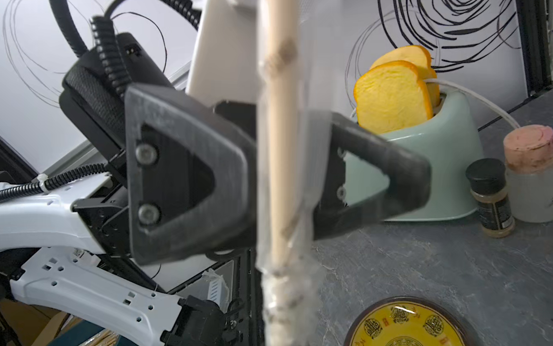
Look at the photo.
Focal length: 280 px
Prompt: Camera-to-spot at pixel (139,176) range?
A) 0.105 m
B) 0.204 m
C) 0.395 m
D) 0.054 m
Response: A

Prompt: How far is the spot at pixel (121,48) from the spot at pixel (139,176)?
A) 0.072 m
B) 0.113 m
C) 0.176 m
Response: B

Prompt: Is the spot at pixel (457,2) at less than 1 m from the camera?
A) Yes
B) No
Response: A

